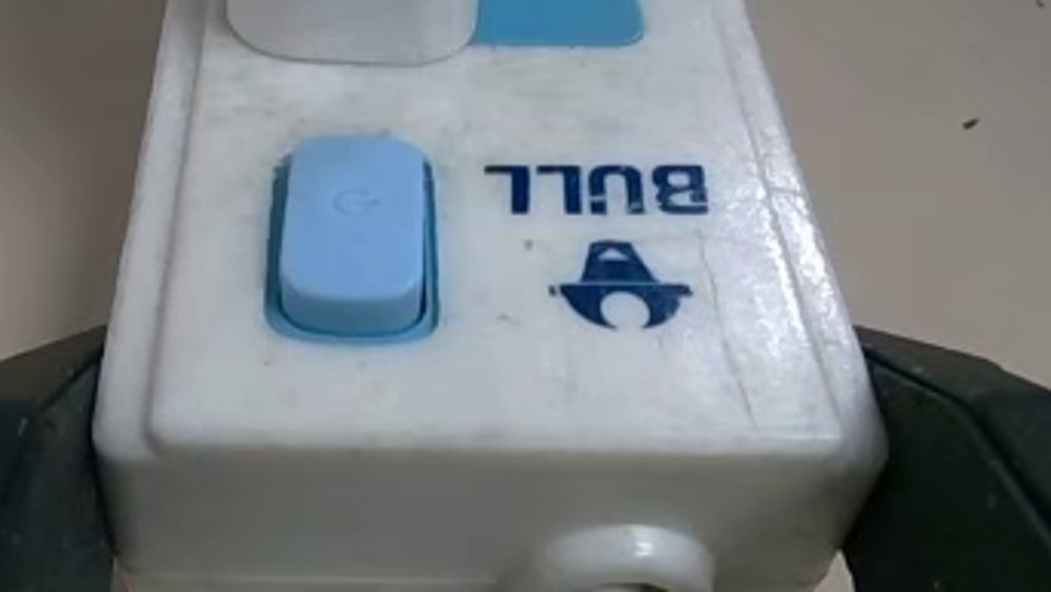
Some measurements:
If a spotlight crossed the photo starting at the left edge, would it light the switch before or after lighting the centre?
before
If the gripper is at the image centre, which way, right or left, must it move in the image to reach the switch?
left
